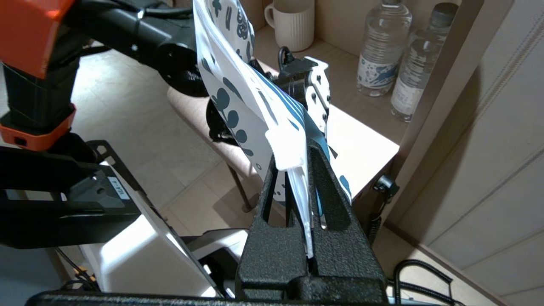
How far is the spot at x=205, y=262 from where the picture was taken? Reply in plain English.
Answer: It's roughly 35.7 inches from the lens.
Which object lies further away from the lens, the spot at x=97, y=267 or the spot at x=415, y=259? Reply in plain English.
Answer: Looks like the spot at x=415, y=259.
Taking the spot at x=480, y=147 as the closer one, how much farther is the spot at x=151, y=181? Reply in plain English.
Answer: Close to 33.9 inches.
What's the distance to the spot at x=182, y=191 from the camera position? Reply in plain English.
Answer: It's about 54.0 inches away.
